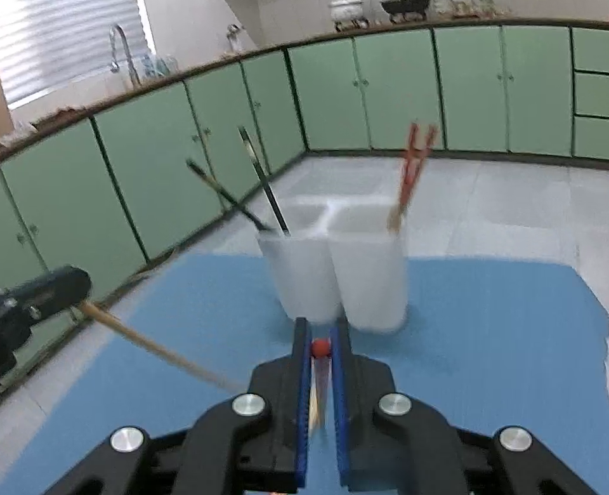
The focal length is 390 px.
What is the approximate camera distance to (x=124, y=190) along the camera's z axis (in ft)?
4.799

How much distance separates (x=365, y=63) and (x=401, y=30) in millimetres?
296

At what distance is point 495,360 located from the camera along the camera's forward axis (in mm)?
328

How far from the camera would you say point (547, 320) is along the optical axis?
34.8 cm

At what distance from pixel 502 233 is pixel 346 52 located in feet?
4.385

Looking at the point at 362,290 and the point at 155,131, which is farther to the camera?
the point at 155,131

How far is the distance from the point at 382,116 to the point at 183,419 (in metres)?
2.068

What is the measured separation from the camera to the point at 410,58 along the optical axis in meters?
1.825

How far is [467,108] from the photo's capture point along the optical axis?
1.816 m

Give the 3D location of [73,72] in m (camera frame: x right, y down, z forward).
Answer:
(-1.217, -0.899, 1.623)

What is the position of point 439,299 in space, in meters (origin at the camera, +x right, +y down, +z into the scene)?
(0.151, 0.060, 0.419)

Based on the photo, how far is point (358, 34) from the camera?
188.8 centimetres

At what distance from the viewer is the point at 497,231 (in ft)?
4.444

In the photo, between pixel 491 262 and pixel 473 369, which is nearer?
pixel 473 369

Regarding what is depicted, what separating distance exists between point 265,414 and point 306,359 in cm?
2.7

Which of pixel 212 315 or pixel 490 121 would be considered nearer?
pixel 212 315

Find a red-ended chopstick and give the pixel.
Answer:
[320,348]

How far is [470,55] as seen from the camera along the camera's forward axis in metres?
1.645
